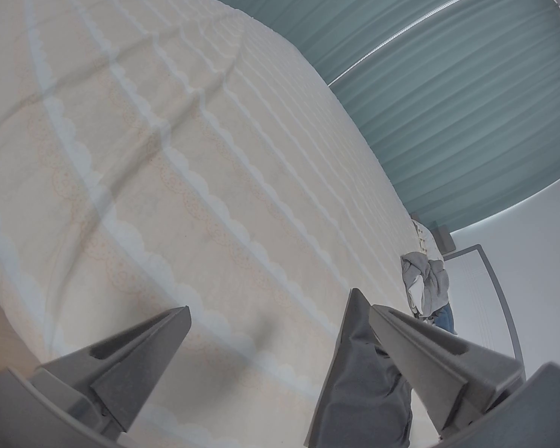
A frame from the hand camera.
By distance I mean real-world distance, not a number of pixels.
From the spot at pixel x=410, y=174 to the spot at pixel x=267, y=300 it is one hundred seventy-three centimetres.
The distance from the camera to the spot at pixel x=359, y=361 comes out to twenty-one centimetres.
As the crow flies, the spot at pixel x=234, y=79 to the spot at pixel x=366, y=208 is forty-three centimetres.
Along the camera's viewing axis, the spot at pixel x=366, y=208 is fifty centimetres out.
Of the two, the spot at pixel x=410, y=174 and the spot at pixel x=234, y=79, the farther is the spot at pixel x=410, y=174.
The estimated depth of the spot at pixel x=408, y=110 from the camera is one hundred sixteen centimetres.
